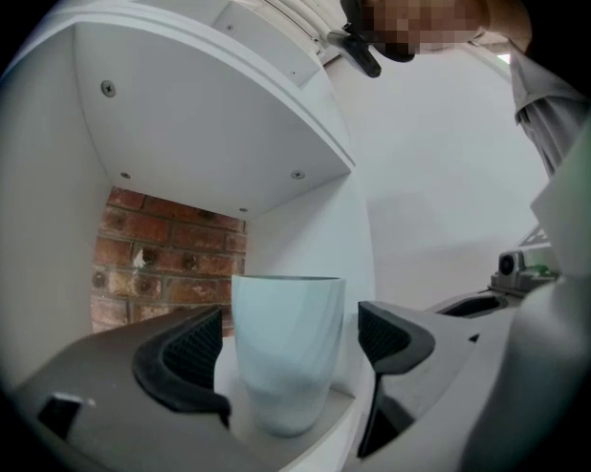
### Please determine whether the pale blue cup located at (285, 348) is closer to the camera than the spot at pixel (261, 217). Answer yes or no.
yes

